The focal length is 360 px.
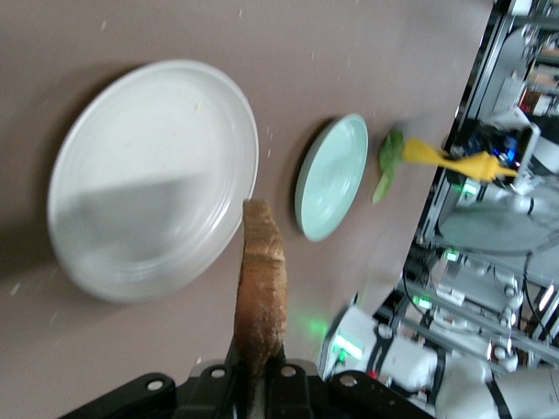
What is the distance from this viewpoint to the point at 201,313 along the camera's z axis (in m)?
0.43

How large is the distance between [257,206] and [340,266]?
0.66m

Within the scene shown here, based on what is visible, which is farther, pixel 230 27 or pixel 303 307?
pixel 303 307

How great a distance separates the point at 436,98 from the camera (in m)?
0.99

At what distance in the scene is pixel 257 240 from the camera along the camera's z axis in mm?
161

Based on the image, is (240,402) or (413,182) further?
(413,182)

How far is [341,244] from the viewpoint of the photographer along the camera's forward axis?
0.77 meters

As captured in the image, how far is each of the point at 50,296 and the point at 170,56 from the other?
7.93 inches

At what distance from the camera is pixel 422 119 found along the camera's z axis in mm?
952

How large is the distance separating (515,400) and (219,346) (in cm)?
58.7

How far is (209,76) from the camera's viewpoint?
0.929 ft

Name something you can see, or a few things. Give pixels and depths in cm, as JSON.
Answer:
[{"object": "bread", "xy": [261, 293], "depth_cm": 13.3}, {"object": "beige plate", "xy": [141, 189], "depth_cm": 28.2}]

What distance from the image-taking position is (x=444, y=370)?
830mm

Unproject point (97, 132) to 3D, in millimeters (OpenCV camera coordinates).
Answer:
(-120, -51, 234)

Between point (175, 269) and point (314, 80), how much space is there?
0.28m

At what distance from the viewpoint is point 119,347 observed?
0.34m

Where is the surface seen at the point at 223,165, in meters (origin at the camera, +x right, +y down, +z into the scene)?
(-0.055, -0.043, 0.350)

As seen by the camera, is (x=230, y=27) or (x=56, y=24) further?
(x=230, y=27)
